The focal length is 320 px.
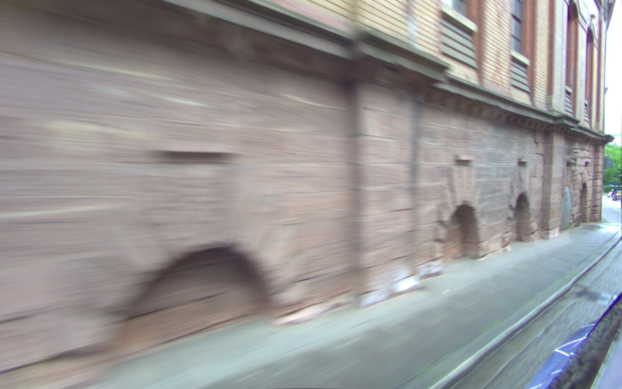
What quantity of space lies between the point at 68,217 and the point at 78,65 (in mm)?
938

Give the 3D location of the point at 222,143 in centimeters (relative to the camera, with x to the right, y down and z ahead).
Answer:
(-69, -38, 263)

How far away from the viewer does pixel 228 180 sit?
2.72 m

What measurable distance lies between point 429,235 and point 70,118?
4.66 meters

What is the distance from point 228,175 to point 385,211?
6.74 ft

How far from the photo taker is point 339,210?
3.66 m

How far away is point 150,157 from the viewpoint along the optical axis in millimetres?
2356

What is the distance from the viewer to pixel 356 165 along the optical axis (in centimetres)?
378

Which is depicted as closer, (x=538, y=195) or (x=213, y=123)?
(x=213, y=123)

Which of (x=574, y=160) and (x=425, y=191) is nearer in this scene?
(x=425, y=191)

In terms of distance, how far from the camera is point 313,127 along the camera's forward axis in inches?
133

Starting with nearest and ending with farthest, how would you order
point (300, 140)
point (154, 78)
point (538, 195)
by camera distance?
point (154, 78) < point (300, 140) < point (538, 195)

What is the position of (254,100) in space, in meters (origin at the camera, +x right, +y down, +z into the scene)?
(-0.48, -0.80, 2.95)

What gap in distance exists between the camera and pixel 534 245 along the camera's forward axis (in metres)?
7.84

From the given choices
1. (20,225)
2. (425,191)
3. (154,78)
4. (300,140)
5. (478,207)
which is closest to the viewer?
(20,225)

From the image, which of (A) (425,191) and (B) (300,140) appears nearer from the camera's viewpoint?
(B) (300,140)

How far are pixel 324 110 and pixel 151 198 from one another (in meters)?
1.97

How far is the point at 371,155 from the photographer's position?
146 inches

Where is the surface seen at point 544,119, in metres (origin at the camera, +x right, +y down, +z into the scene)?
(6.05, -1.74, 8.18)

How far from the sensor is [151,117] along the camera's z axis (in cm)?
236

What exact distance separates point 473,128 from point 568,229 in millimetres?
8087

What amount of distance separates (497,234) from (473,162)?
193 cm

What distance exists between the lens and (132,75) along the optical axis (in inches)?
89.2
